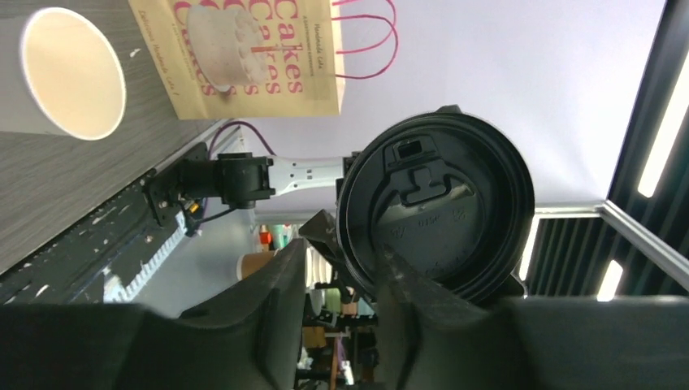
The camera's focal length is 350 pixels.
The off-center distance of the black lid from the gripper centerline is 0.046 m right.
The fingertips would draw level with the black lid after a forward move of 0.022 m.
